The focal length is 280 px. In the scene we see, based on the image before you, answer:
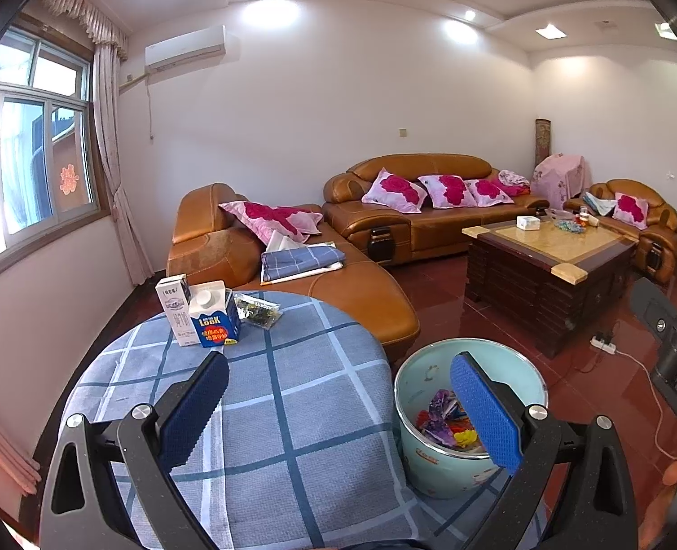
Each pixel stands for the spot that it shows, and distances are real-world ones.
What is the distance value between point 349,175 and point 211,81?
170.1cm

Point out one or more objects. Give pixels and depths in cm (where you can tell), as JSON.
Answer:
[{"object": "white upright carton", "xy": [176, 310], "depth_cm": 43.3}, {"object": "blue checked cloth", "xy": [294, 413], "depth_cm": 30.9}, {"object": "pale green plastic bin", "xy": [428, 458], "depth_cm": 27.6}, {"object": "blue-and-white gable-top carton", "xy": [214, 315], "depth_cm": 43.8}, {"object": "crinkled clear snack wrapper", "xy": [259, 311]}]

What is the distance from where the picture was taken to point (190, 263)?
3.783ft

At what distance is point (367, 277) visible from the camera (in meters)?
1.149

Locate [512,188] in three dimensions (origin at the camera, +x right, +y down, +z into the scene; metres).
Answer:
(1.811, -0.901, 2.372)

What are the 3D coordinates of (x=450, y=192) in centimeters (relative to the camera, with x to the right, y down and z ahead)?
(100.5, -74.0, 227.6)

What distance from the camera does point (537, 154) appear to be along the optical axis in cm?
325.5

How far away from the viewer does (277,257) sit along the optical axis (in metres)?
1.317

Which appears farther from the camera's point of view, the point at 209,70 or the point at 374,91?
the point at 374,91

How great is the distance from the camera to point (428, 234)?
2.011m

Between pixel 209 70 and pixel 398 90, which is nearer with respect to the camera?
pixel 209 70

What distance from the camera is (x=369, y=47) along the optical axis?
7.352 feet

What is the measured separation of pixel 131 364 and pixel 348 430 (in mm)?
428

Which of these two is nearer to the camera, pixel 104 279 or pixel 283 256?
pixel 283 256

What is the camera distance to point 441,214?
2.083m

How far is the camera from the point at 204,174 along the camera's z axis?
2295mm

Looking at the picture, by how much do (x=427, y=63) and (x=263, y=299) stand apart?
3.383 m

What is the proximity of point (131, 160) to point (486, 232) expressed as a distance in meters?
3.041
